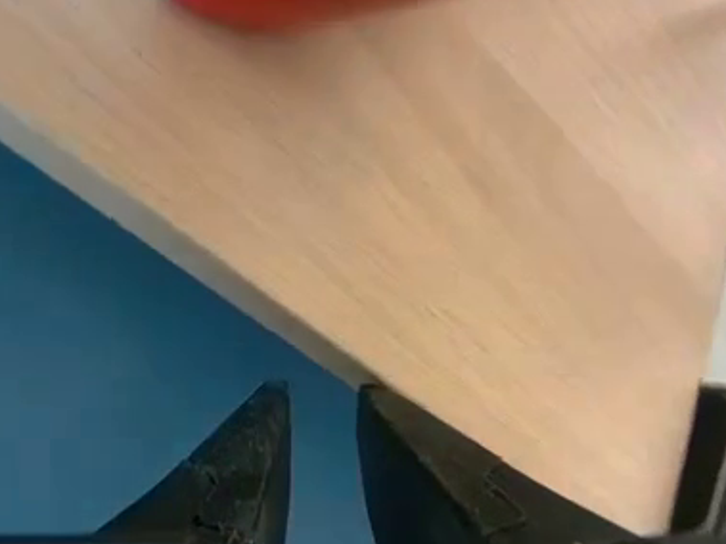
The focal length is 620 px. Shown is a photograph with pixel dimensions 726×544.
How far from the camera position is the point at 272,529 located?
0.214 feet

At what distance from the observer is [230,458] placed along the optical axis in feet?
0.238

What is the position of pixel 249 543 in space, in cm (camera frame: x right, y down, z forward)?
(-1.0, 2.4, 5.4)

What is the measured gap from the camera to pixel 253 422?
85 millimetres

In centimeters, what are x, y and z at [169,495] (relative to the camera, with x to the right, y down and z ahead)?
(-2.0, 2.4, 6.3)

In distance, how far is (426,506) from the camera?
72 mm

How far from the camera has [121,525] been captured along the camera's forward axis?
0.055m

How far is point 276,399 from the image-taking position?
3.73 inches

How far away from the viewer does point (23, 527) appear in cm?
10.8

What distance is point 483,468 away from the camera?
0.244ft

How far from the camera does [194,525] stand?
2.23 inches
